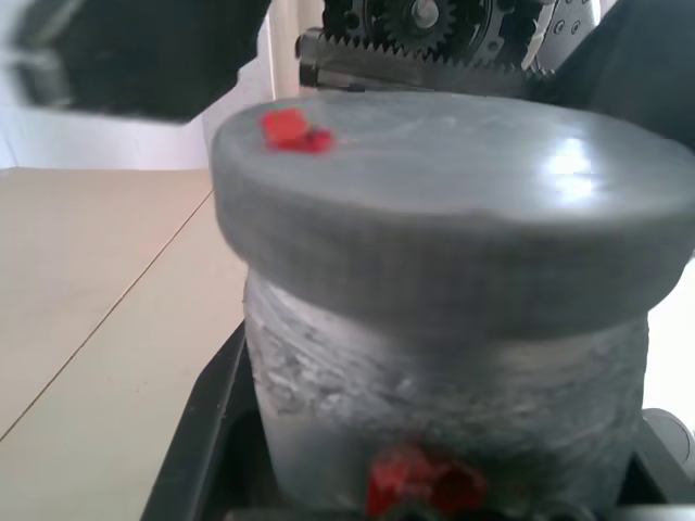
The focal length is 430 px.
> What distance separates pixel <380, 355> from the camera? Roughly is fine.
5 cm
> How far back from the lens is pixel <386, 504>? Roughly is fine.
6 cm
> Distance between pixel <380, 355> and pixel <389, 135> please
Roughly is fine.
3 cm
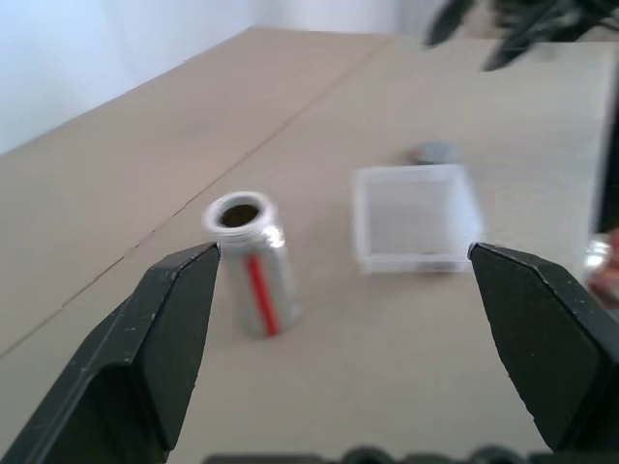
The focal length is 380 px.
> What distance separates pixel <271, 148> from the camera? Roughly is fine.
51 cm
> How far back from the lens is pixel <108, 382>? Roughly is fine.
6 cm
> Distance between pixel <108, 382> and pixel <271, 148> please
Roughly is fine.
47 cm
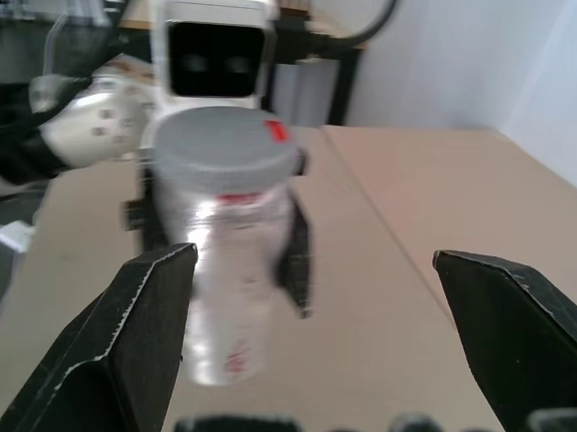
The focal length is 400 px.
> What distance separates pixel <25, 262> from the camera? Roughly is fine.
36 cm
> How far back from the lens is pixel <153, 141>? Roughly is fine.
13 cm
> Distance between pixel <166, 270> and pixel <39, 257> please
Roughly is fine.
36 cm
